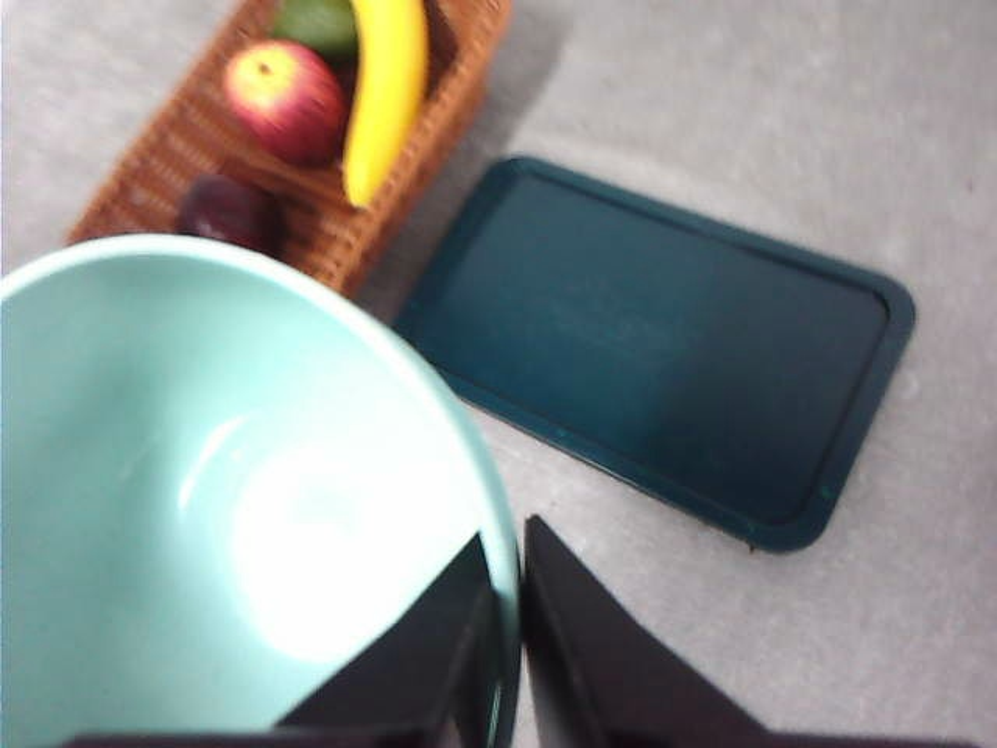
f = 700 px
Input: dist the wicker basket at (158, 156) to the green fruit at (320, 24), in cm? Roughly is fine.
Output: 14
Input: how long is the thing, the tray at (670, 345)
Use cm. Roughly is fine.
Output: 27
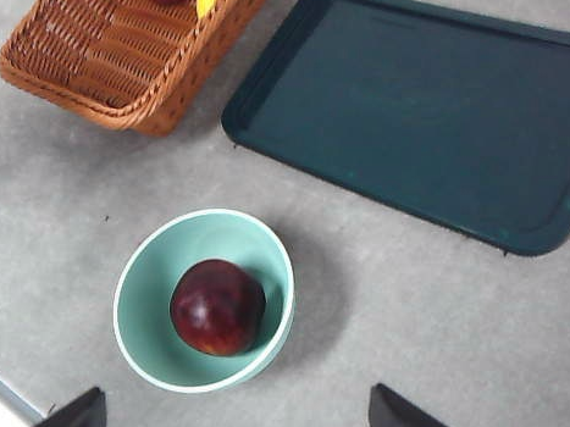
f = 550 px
Input: dist the plum at (217, 306) to the bench at (421, 347), in cm? Roughly is fine.
Output: 13
